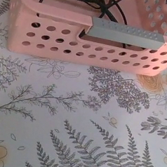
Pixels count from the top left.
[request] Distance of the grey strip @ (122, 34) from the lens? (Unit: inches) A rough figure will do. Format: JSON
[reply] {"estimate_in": 10}
